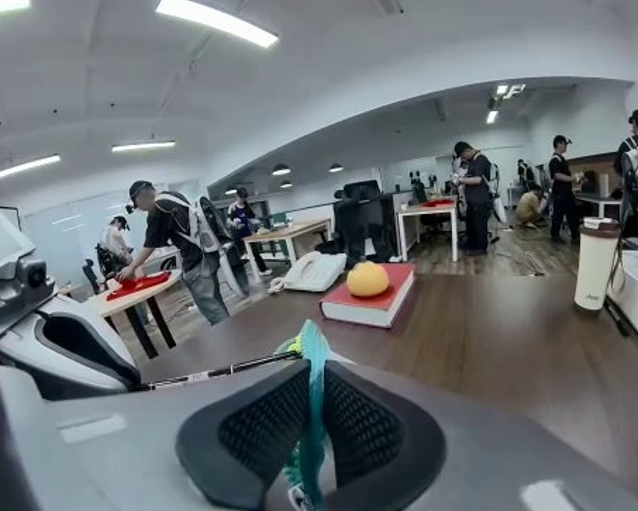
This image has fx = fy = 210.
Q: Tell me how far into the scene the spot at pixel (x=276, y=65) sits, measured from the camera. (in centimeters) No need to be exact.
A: 287 cm
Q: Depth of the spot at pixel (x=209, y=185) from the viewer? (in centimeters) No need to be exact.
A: 506 cm
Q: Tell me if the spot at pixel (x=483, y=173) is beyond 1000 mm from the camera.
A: yep
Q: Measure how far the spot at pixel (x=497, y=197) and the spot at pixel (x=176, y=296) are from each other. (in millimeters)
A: 5584 mm
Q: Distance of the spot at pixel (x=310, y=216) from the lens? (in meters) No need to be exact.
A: 3.49 m
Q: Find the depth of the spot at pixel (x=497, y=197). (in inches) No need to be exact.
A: 94 in
